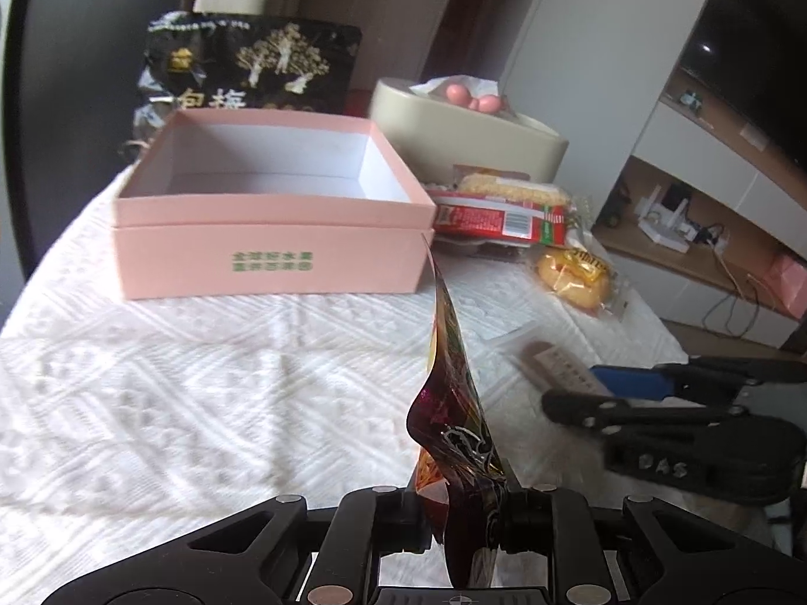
will need to grip the wrapped bun, how wide is it
(1) 0.138 m
(2) 0.067 m
2
closer to camera: the beige container or the wrapped bun?
(1) the wrapped bun
(2) the beige container
1
What's the as-the-crow-flies distance from the black bag located at (x=247, y=71) to the red packet located at (x=498, y=220)?
(1) 0.198 m
(2) 0.304 m
2
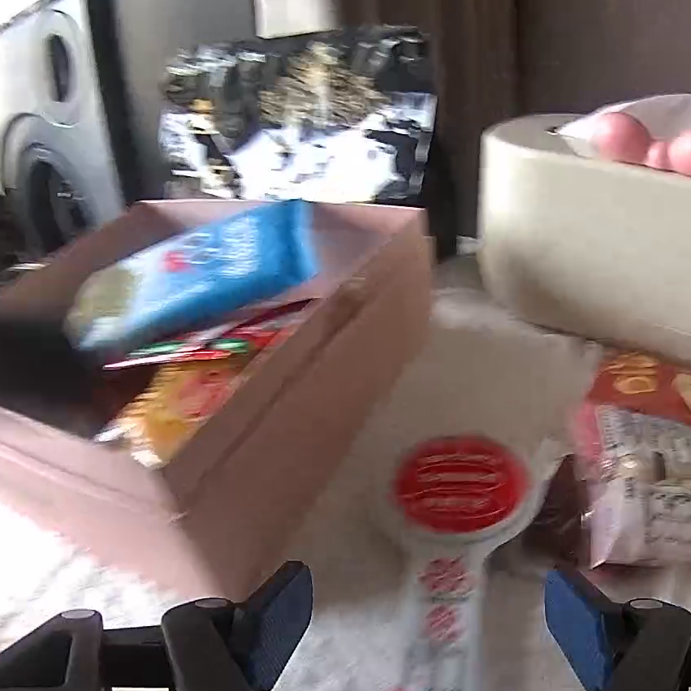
will need to grip the round red label, how wide is it
(1) 0.147 m
(2) 0.256 m
(3) 0.048 m
(4) 0.084 m
3
closer to camera: the pink cardboard box or the blue packet?
(1) the pink cardboard box
(2) the blue packet
1
What's the as-the-crow-flies distance from the pink cardboard box located at (x=272, y=434) to the round red label located at (x=459, y=488)?
(1) 0.066 m
(2) 0.038 m
1
